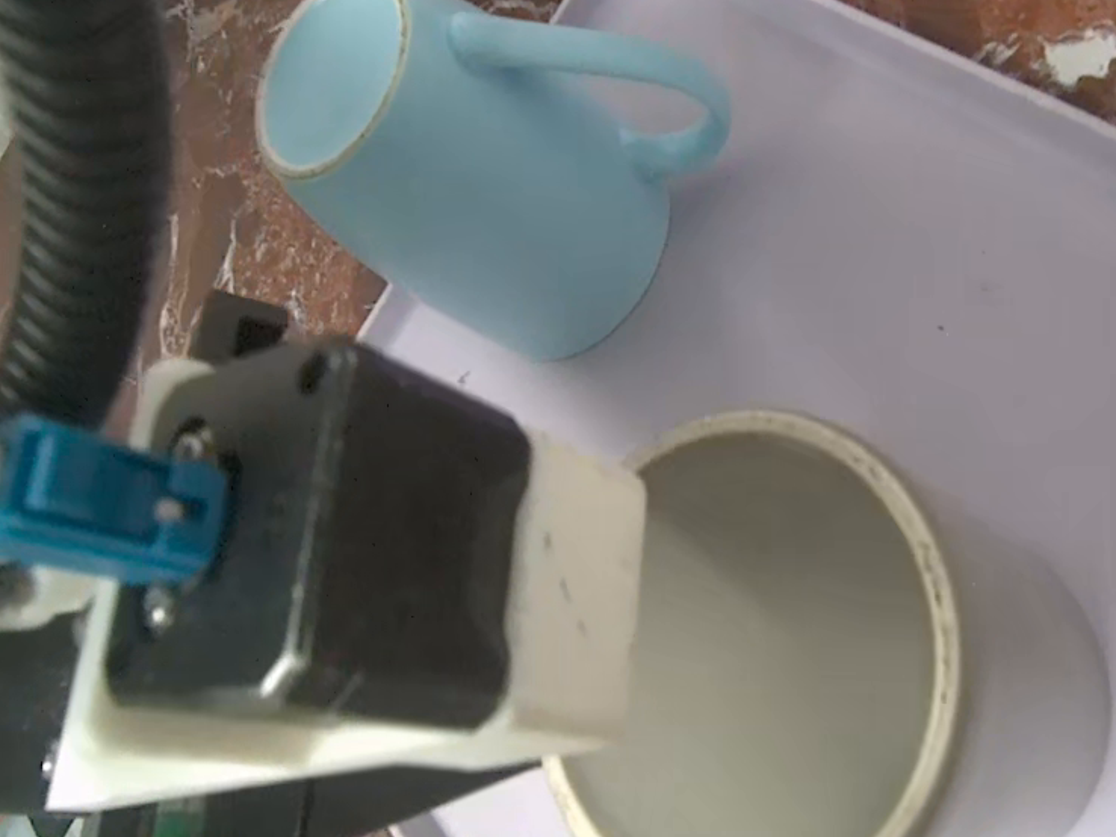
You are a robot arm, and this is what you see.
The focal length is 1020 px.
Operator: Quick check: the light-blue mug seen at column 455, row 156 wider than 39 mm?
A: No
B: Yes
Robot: B: Yes
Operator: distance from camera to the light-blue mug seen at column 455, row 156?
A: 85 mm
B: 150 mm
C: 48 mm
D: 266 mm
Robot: D: 266 mm
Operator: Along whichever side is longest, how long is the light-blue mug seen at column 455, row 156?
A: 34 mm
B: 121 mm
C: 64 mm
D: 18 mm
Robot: B: 121 mm
